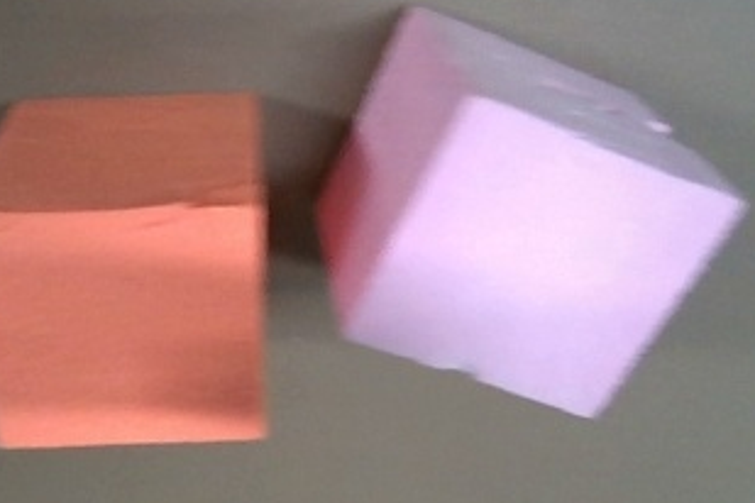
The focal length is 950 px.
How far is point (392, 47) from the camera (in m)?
0.23
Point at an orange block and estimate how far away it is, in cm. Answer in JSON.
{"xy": [108, 216], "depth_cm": 18.2}
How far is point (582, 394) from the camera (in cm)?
20.3
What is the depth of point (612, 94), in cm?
22.3
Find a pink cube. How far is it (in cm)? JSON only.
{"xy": [521, 223], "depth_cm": 18.3}
